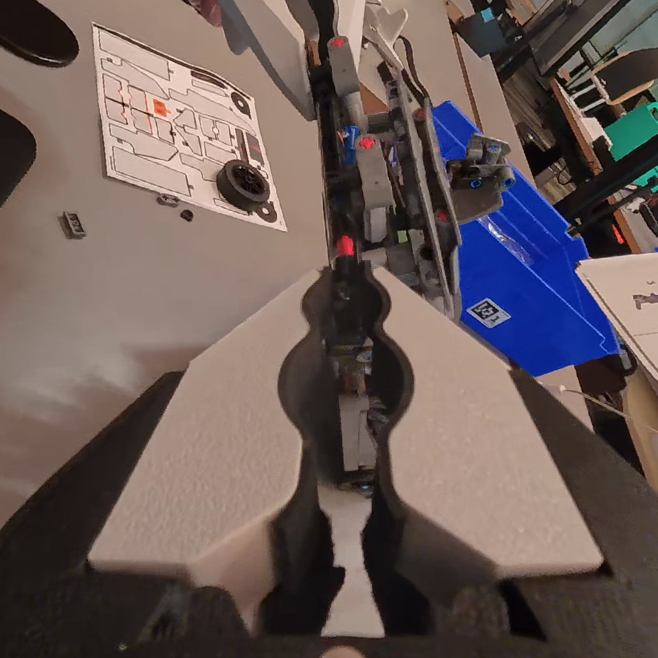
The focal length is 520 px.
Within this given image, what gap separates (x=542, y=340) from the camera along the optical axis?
1.892ft

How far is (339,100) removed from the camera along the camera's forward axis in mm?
180

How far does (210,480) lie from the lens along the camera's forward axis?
0.07 m

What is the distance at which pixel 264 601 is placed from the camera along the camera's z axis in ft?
0.84

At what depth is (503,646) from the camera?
52mm

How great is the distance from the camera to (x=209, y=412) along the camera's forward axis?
0.282ft

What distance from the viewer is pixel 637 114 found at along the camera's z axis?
2833 mm

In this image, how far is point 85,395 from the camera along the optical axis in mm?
270

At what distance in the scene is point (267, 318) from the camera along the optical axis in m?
0.11
